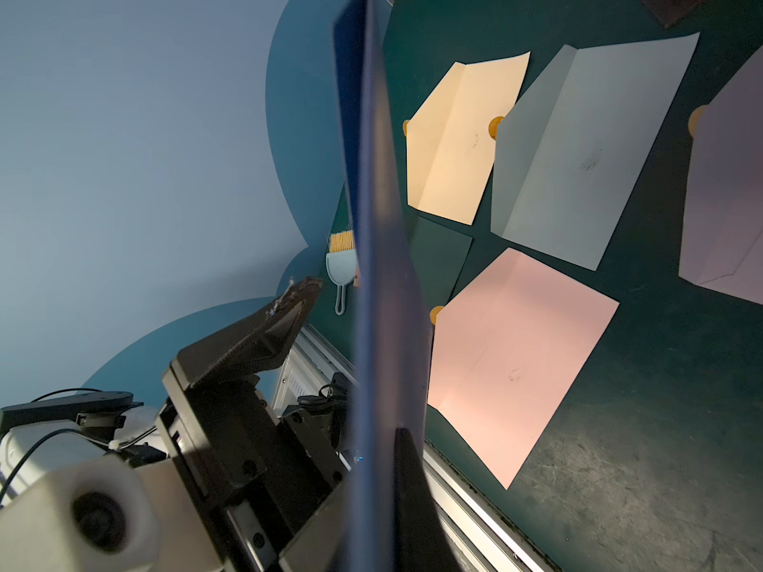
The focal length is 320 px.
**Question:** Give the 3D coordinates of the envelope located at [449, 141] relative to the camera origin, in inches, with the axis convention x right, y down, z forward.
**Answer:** (4.1, -7.1, 19.5)

